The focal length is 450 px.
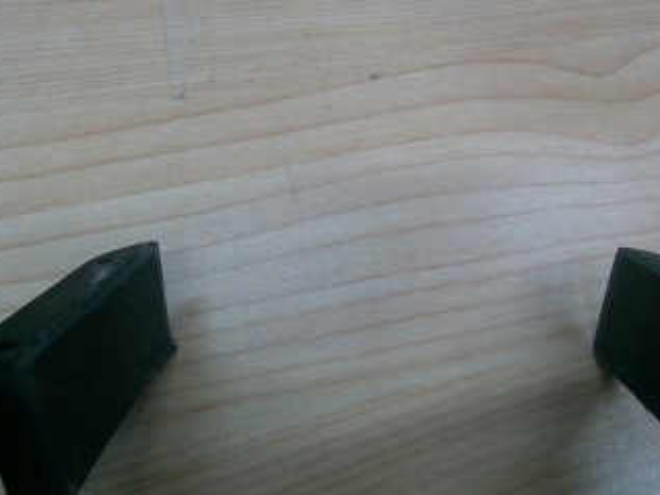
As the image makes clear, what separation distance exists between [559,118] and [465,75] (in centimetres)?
3.0

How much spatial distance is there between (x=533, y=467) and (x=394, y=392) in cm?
3.1

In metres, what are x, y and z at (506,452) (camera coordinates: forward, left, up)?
(0.091, -0.036, -0.042)

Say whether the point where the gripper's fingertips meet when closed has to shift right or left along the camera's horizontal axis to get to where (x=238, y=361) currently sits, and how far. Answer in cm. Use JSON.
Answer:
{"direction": "left", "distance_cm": 3.3}

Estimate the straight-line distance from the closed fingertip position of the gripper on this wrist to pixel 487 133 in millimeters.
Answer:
52

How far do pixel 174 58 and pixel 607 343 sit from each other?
0.458 ft

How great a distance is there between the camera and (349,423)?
9.4 centimetres

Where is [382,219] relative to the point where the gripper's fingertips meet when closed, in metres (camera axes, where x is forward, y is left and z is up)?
(0.000, -0.001, 0.015)

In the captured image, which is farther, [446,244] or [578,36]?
[578,36]

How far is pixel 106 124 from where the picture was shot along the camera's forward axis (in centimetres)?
12.8

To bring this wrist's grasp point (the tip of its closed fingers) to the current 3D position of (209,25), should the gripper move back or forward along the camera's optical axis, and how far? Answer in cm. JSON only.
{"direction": "forward", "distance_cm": 3.0}

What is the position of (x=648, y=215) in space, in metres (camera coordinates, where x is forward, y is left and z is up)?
(0.113, -0.082, 0.008)

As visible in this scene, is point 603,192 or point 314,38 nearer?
point 603,192

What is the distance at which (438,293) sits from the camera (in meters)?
0.105

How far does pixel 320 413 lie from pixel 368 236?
4.3 cm

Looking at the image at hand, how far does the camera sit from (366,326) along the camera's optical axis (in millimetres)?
102

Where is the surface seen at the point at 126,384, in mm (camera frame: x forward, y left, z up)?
(74, 34, -23)

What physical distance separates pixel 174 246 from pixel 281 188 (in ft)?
0.100

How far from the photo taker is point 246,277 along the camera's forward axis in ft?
0.353

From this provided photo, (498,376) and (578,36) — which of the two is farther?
(578,36)

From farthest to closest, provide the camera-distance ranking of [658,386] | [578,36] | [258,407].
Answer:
1. [578,36]
2. [258,407]
3. [658,386]

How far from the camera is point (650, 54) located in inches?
5.35

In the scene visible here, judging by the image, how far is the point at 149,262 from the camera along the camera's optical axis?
0.080 metres

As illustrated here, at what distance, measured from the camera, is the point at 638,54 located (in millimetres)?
136

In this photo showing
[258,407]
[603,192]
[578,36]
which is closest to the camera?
[258,407]

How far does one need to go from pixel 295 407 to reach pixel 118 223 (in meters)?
0.064

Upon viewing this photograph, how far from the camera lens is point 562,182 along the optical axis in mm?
117
